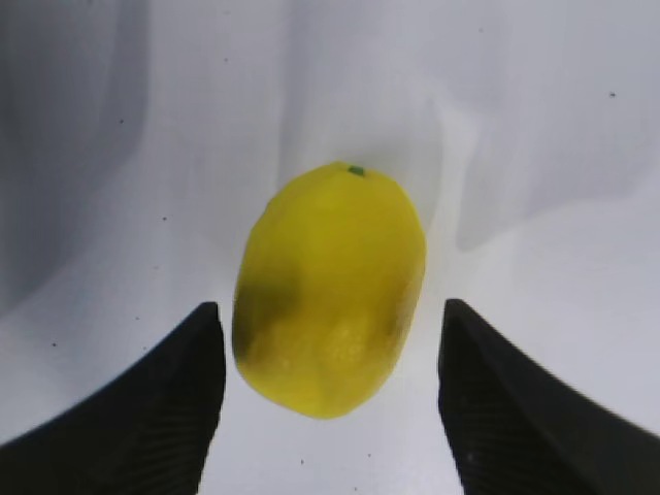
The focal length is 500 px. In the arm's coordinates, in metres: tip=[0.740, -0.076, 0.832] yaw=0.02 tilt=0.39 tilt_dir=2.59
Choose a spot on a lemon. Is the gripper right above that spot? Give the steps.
Lemon: pixel (330, 290)
Where the gripper would land: (327, 335)
Error right in the image ~ 0.001 m
Error up in the image ~ 0.012 m
Image right, in the arm's axes = (cos(yaw), sin(yaw)) = (cos(0.02), sin(0.02)) = (1.000, 0.020)
Image up, in the arm's axes = (-sin(yaw), cos(yaw)) = (-0.020, 1.000)
Move = error right * image right + error up * image up = 0.001 * (1.000, 0.020) + 0.012 * (-0.020, 1.000) = (0.001, 0.012) m
Target = tip + move = (0.740, -0.076) + (0.001, 0.012) = (0.741, -0.064) m
Distance to move = sqrt(0.001**2 + 0.012**2) = 0.012 m
Lined up (within 0.02 m)? 0.012 < 0.02, so yes
